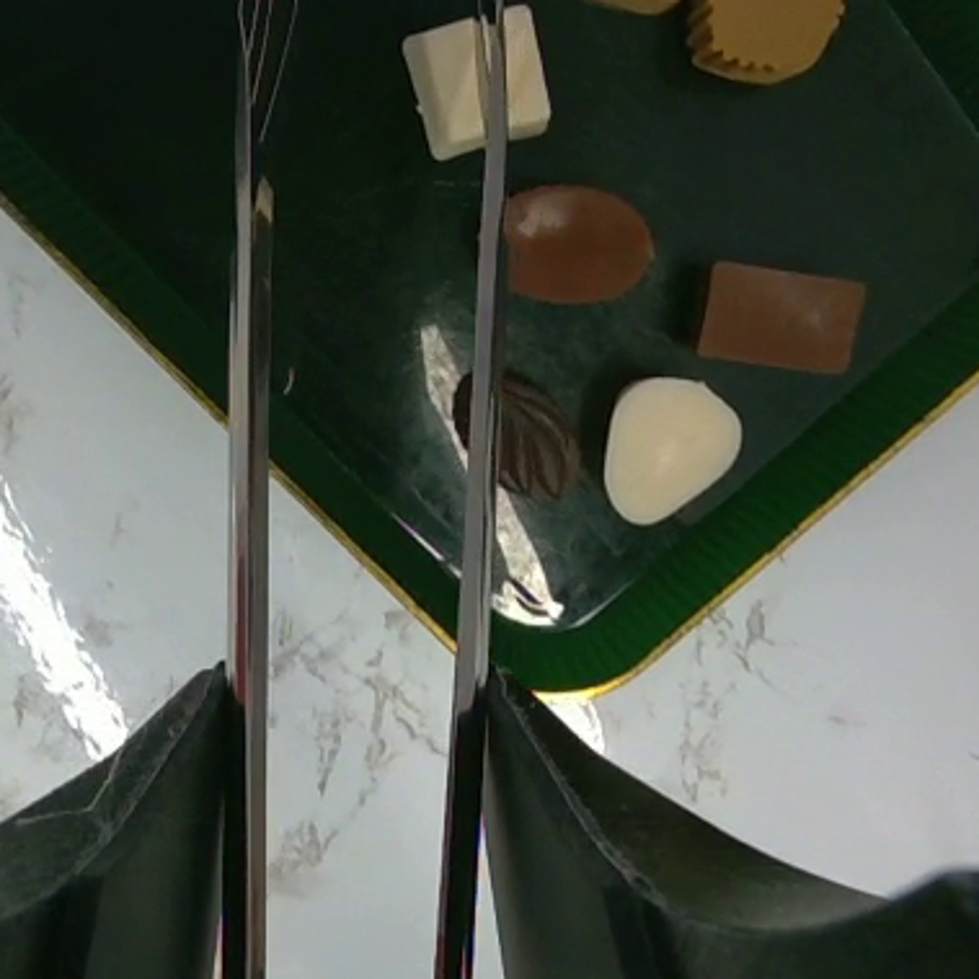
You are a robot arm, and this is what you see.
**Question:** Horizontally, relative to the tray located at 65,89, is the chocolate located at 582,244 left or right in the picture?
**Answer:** Right.

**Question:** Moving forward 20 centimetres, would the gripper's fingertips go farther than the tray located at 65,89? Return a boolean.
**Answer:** True

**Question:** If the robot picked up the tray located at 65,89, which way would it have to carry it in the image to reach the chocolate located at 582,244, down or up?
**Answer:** Down.

